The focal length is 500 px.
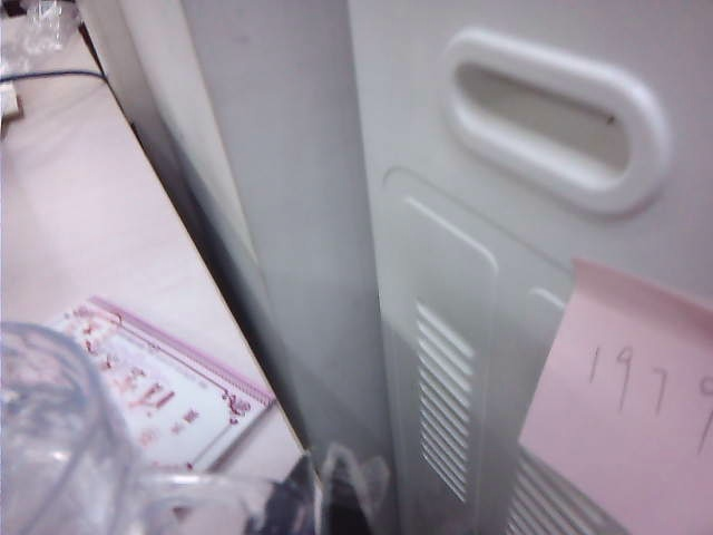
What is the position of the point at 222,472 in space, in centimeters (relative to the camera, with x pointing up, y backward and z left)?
(-7.8, -19.6, 5.5)

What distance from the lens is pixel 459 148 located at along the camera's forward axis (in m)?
0.20

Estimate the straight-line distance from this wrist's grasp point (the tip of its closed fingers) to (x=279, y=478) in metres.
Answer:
0.11

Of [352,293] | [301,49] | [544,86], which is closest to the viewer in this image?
[544,86]

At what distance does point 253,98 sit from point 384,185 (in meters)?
0.08

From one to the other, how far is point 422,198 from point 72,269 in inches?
8.50

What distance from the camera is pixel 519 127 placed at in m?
0.17

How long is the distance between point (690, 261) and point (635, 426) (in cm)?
5.4

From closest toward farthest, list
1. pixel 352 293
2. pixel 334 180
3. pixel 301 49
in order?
pixel 301 49 → pixel 334 180 → pixel 352 293

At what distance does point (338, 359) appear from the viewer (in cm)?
40.1

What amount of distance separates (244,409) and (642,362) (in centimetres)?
14.9

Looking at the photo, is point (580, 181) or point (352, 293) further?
point (352, 293)

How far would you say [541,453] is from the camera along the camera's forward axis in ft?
0.60

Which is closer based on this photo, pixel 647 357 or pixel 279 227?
pixel 647 357

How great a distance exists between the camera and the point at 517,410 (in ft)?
0.82

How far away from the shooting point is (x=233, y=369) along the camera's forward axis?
0.746 ft

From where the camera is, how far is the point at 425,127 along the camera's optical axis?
21.4 centimetres

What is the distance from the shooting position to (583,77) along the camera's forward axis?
140mm

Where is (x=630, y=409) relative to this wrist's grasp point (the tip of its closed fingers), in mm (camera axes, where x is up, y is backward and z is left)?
(-6, -62, -91)

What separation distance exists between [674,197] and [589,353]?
61 millimetres

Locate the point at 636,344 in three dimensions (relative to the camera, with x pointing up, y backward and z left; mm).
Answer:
(-23, -156, -83)

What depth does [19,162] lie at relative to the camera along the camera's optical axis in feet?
1.41

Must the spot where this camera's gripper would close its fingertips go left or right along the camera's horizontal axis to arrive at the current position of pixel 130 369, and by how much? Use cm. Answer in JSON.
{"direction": "left", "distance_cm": 9.7}

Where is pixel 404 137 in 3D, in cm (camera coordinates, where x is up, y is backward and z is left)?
(6.0, -23.1, -1.8)

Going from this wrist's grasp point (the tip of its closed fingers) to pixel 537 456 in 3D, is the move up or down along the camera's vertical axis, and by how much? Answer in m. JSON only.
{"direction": "down", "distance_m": 0.030}
